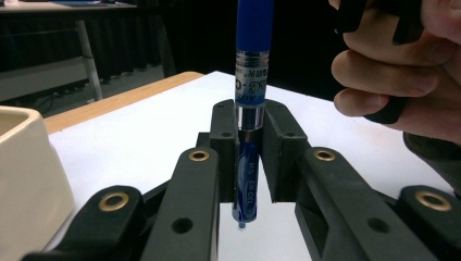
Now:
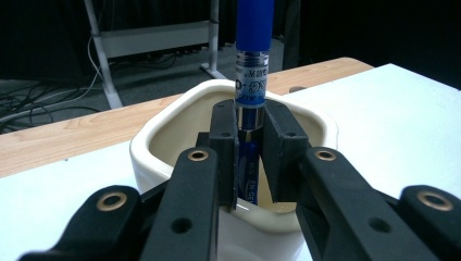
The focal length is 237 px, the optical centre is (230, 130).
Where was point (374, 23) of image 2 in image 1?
[227, 40]
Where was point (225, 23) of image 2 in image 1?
[105, 56]
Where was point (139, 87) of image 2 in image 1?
hidden
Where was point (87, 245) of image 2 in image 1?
on the gripper
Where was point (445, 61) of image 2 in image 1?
[277, 62]
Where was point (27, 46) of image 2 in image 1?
out of view
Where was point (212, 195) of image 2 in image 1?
on the gripper
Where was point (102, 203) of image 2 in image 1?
on the gripper
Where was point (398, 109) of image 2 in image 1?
[208, 102]
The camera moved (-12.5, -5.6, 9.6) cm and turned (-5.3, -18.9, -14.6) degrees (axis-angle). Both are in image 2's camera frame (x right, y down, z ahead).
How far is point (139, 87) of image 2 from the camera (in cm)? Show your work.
Match in image 1: hidden, so can't triangulate
Estimated depth: about 163.8 cm
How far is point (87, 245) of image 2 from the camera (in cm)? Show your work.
Match in image 1: it moves with the camera, so can't triangulate
Estimated depth: about 4.3 cm
